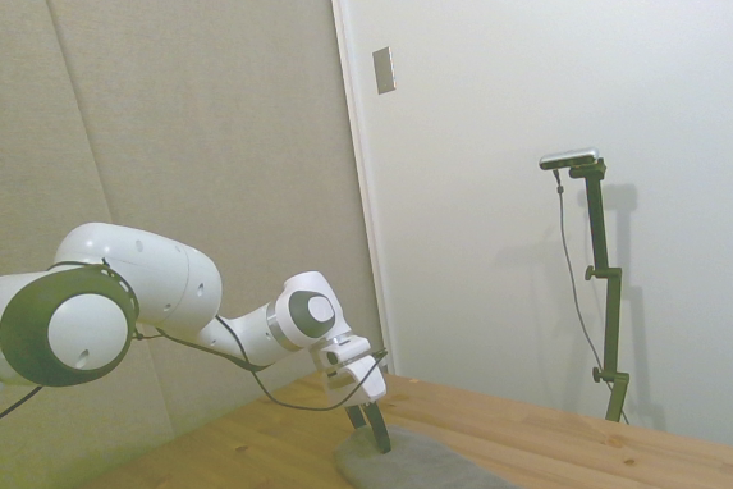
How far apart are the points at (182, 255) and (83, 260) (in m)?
0.107
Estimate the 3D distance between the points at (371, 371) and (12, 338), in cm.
51.0
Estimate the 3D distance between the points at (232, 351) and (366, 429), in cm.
29.6
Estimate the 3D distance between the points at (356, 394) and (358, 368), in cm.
6.2
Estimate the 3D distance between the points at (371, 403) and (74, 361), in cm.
50.3
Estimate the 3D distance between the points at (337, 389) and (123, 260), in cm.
48.6
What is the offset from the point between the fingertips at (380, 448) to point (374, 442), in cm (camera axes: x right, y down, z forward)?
-1.4, -0.3, 3.3
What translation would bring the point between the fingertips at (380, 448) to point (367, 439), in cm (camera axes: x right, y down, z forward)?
-2.6, -0.9, 2.9
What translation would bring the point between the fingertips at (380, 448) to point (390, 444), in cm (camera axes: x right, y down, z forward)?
2.0, -1.6, -3.4
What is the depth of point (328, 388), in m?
0.982
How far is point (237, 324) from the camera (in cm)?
83.7
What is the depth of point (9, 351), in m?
0.423
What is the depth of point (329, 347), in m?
0.884
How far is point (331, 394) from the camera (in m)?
0.976
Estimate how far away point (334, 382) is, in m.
0.947
